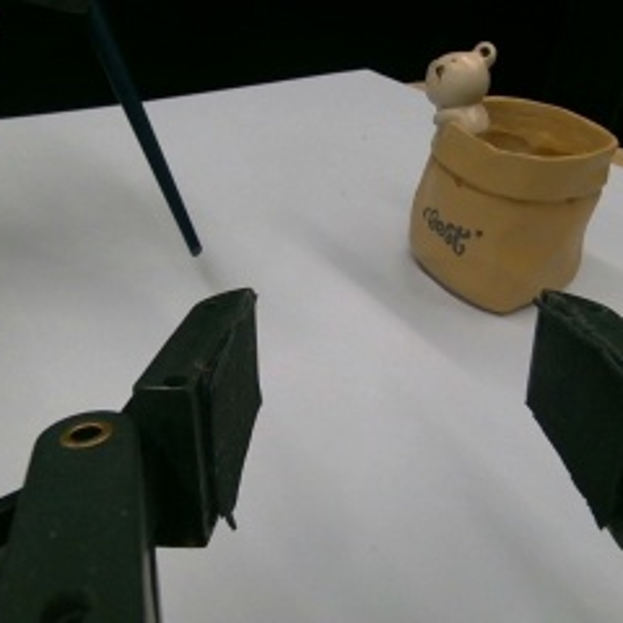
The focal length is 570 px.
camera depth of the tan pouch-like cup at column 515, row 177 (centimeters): 22
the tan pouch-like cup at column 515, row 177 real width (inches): 3
